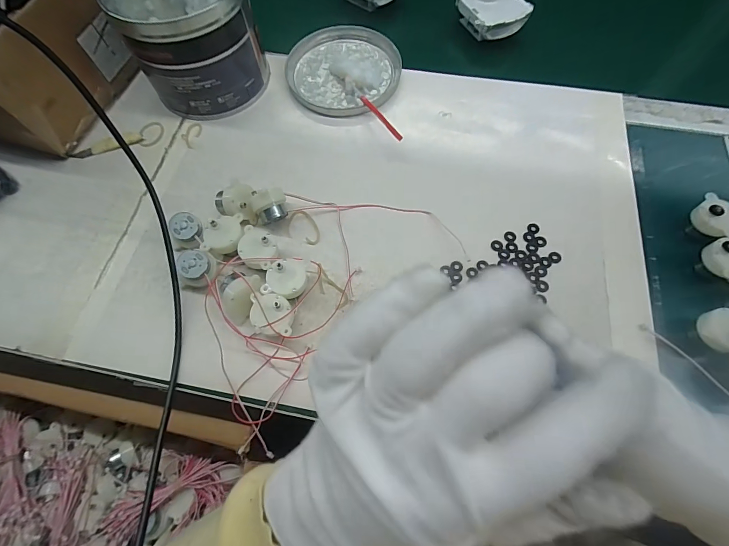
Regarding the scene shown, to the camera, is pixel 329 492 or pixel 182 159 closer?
pixel 329 492

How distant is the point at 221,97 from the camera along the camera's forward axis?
1.203 ft

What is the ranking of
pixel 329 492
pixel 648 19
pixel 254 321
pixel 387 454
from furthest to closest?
pixel 648 19
pixel 254 321
pixel 329 492
pixel 387 454

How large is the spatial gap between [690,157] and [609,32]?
79.8cm

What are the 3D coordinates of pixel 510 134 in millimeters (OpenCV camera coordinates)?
(153, -145, 366)

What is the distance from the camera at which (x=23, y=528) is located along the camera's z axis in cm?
37.6

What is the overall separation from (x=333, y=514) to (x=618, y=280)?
0.294 meters

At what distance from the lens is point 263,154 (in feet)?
1.199

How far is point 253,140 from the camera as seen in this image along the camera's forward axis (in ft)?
1.222

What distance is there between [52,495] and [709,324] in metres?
0.659

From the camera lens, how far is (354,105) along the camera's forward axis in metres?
0.392

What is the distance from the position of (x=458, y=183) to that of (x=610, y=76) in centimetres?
93.6

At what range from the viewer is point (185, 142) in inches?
14.66

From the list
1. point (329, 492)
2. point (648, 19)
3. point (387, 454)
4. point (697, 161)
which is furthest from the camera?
point (648, 19)

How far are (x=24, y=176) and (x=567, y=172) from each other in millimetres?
547

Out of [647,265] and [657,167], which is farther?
[657,167]

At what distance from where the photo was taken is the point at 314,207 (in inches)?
13.25

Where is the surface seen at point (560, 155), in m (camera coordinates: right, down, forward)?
(0.199, -0.119, 0.354)

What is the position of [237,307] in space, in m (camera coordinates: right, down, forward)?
(-0.099, 0.027, 0.273)

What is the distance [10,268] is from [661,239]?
1.960 ft

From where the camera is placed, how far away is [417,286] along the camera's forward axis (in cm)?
12.5

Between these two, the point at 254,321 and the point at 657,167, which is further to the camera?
the point at 657,167

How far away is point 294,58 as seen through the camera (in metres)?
0.407
